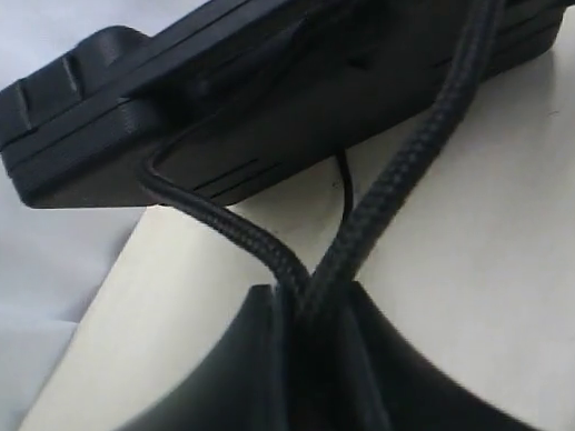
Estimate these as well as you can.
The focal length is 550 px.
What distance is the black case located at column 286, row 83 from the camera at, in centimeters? Roughly 25.1cm from the viewpoint.
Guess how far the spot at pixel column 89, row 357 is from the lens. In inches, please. I'd estimate 18.5in.
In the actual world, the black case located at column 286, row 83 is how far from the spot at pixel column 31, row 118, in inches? Looks like 4.6in.
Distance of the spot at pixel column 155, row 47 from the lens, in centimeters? Depth: 23.0cm.
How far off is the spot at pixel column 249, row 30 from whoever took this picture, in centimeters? That's 21.1cm.
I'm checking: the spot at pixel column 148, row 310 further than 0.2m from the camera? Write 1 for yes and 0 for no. 1
